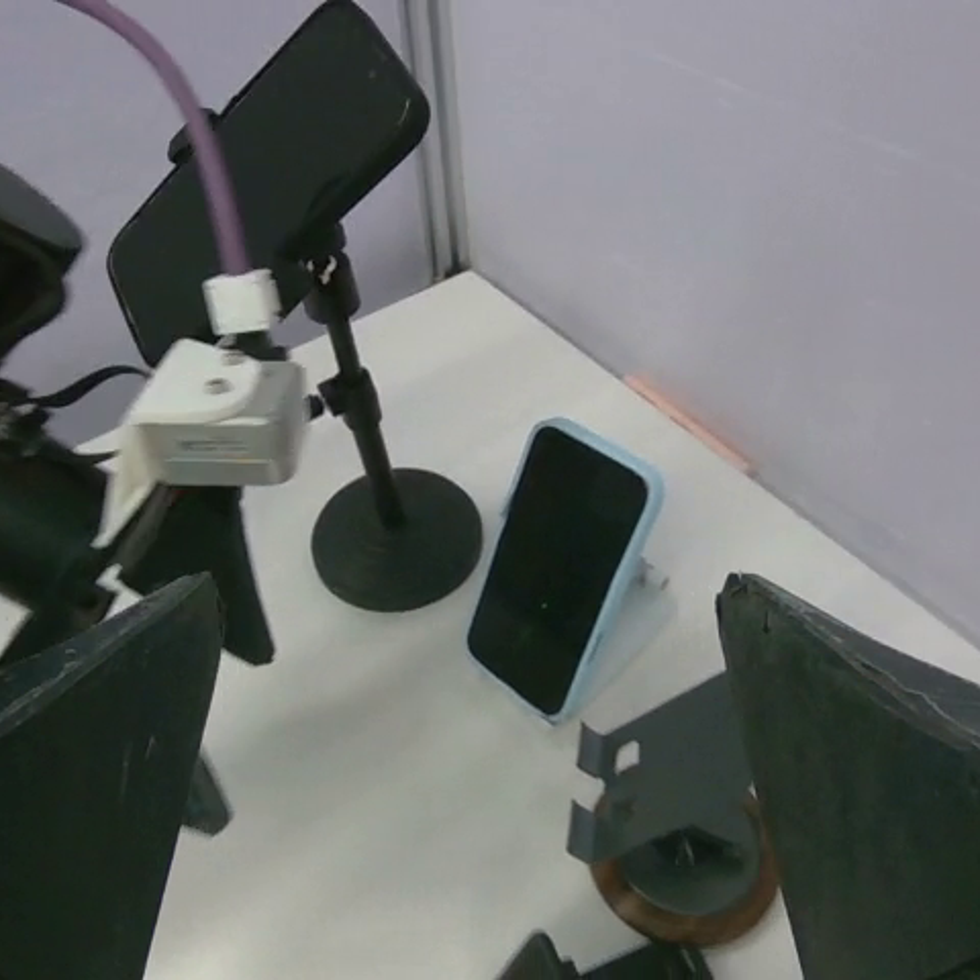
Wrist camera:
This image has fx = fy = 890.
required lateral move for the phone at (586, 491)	Right
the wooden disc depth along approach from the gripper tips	1.6cm
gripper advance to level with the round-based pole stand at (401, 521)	26.1cm
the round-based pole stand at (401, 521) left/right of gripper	Left
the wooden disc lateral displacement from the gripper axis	Right by 10.0cm
